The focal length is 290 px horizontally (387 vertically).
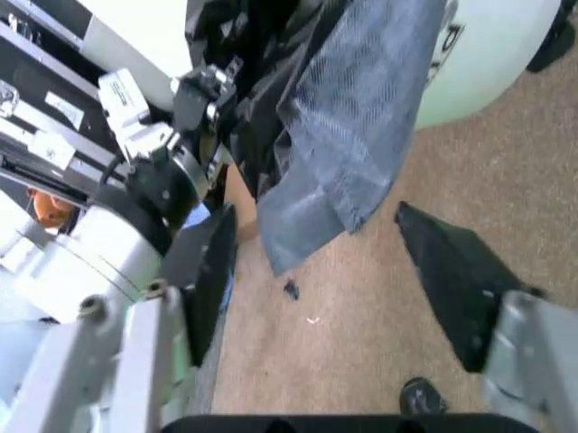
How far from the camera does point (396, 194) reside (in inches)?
21.99

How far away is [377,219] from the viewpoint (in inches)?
23.08

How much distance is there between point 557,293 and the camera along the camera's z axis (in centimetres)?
35.8

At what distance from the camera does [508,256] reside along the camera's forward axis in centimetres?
40.4
